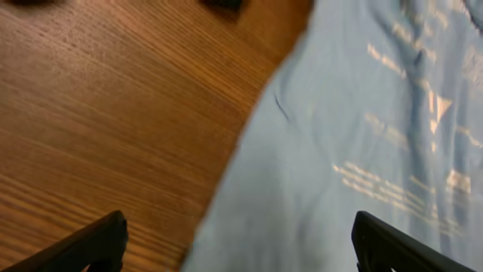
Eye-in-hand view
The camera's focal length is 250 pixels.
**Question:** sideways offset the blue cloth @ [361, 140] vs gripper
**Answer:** 12.3 centimetres right

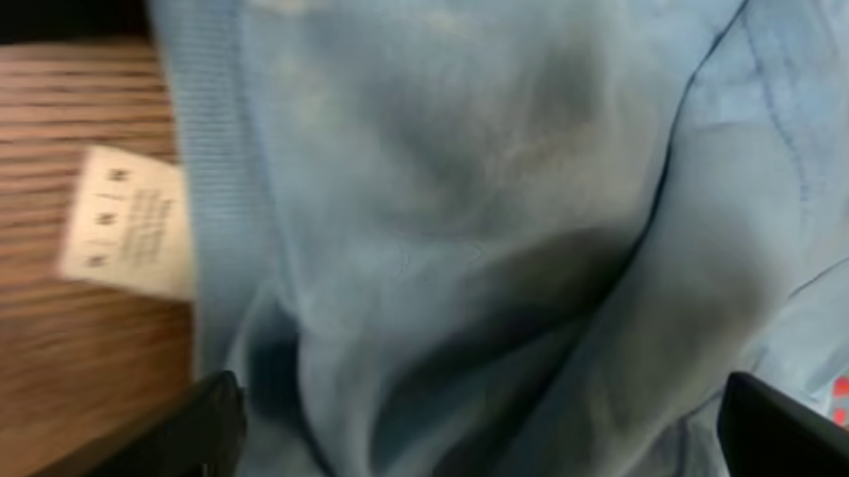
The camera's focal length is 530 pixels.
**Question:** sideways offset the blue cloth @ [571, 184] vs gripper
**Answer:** 2.0 centimetres right

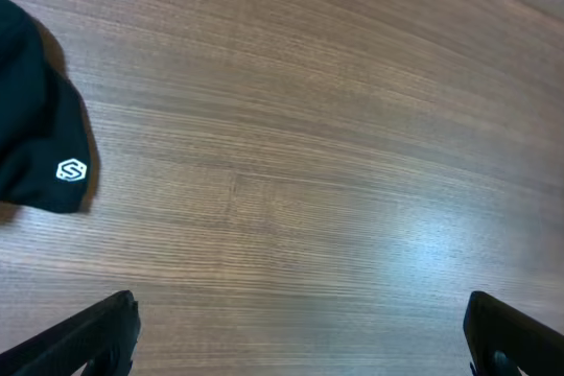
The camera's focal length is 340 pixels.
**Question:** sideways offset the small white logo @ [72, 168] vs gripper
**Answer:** 17.2 centimetres left

